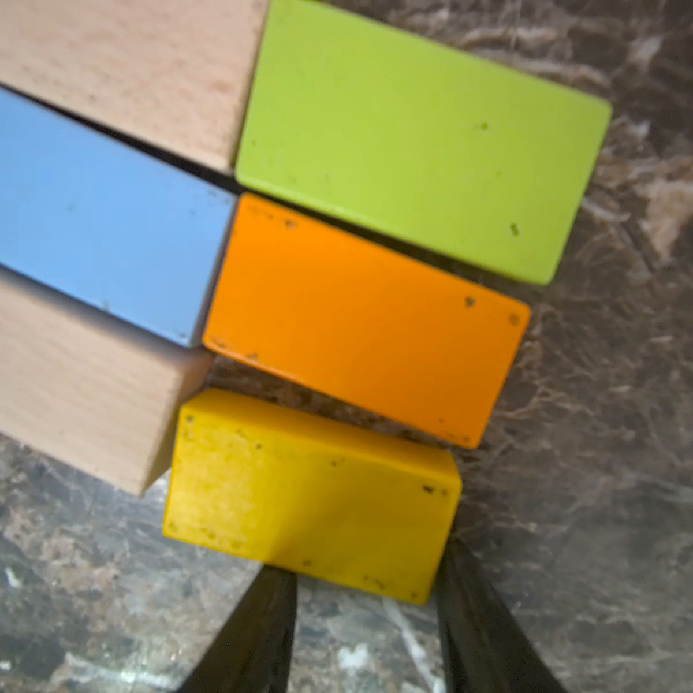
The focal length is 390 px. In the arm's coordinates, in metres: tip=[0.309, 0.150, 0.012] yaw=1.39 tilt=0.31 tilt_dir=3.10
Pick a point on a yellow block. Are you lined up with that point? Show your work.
Yellow block: at (313, 498)
Spot straight below the gripper: (370, 565)
Gap right in the image: about -0.011 m
Gap up in the image: about 0.022 m
Image right, in the arm's axes = (cos(yaw), sin(yaw)) = (cos(1.39), sin(1.39)) = (0.180, 0.984)
Image up, in the arm's axes = (-sin(yaw), cos(yaw)) = (-0.984, 0.180)
Move = gap right * image right + gap up * image up = -0.011 * (0.180, 0.984) + 0.022 * (-0.984, 0.180) = (-0.024, -0.007) m
Goal = tip + move = (0.309, 0.150) + (-0.024, -0.007) = (0.285, 0.143) m
Distance to move = sqrt((-0.024)^2 + (-0.007)^2) = 0.025 m
Lined up (within 0.02 m)? 0.025 >= 0.02, so no
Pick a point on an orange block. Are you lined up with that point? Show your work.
Orange block: at (367, 324)
Spot straight below the gripper: (370, 565)
Gap right in the image: about 0.000 m
Gap up in the image: about 0.056 m
Image right, in the arm's axes = (cos(yaw), sin(yaw)) = (cos(1.39), sin(1.39)) = (0.180, 0.984)
Image up, in the arm's axes = (-sin(yaw), cos(yaw)) = (-0.984, 0.180)
Move = gap right * image right + gap up * image up = 0.000 * (0.180, 0.984) + 0.056 * (-0.984, 0.180) = (-0.055, 0.010) m
Goal = tip + move = (0.309, 0.150) + (-0.055, 0.010) = (0.254, 0.160) m
Distance to move = sqrt((-0.055)^2 + 0.010^2) = 0.056 m
Lined up (within 0.02 m)? 0.056 >= 0.02, so no
